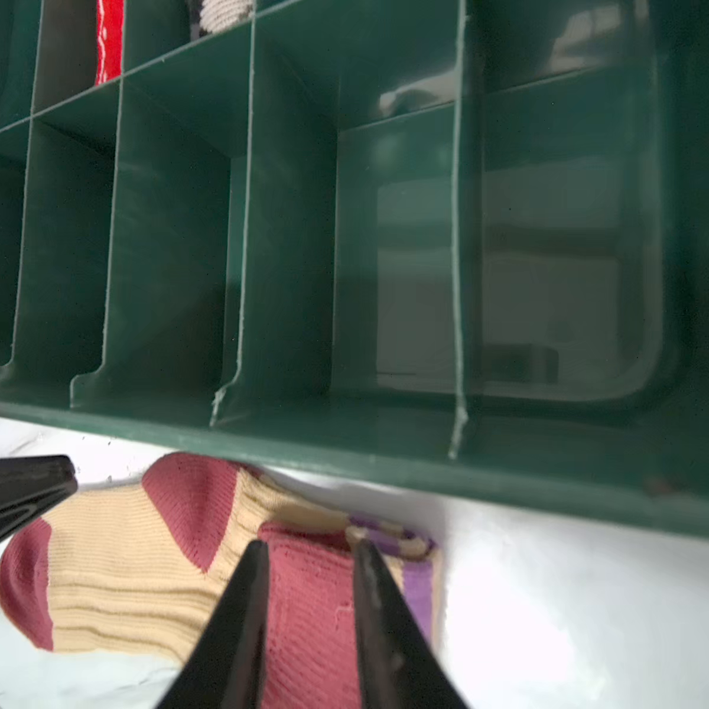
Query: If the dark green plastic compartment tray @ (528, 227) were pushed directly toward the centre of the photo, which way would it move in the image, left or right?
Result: Left.
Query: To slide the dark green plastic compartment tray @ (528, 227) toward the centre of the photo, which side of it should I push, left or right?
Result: Right.
